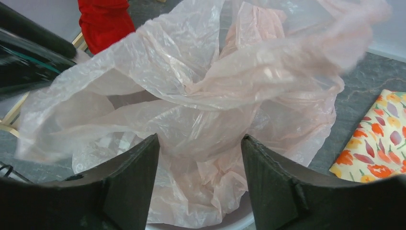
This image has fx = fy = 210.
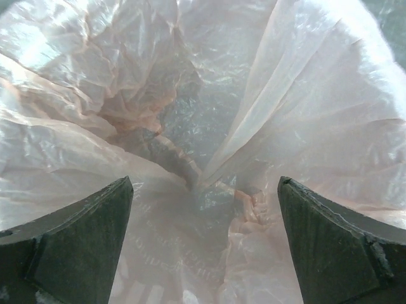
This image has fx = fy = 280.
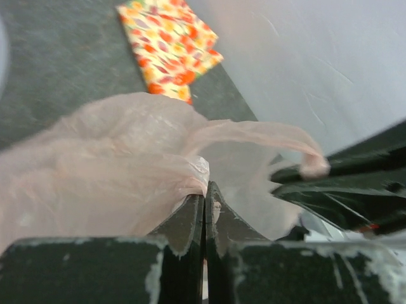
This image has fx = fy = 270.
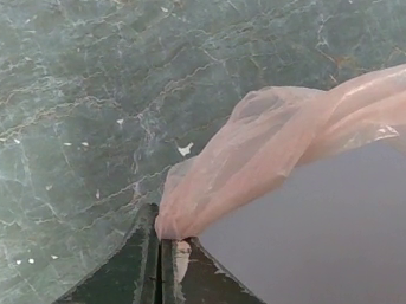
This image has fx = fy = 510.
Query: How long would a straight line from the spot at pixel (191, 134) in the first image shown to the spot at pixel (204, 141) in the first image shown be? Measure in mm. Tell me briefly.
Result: approx 11 millimeters
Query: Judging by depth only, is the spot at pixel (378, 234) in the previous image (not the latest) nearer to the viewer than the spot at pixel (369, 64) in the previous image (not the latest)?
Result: Yes.
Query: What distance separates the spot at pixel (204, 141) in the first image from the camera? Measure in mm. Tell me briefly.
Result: 147 millimeters or so.
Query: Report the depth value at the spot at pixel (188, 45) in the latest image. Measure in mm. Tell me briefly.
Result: I'd say 336 millimeters.
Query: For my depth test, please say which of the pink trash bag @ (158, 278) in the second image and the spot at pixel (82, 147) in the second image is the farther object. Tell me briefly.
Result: The more distant is the pink trash bag @ (158, 278) in the second image.
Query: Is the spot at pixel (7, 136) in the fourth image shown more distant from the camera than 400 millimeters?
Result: No.
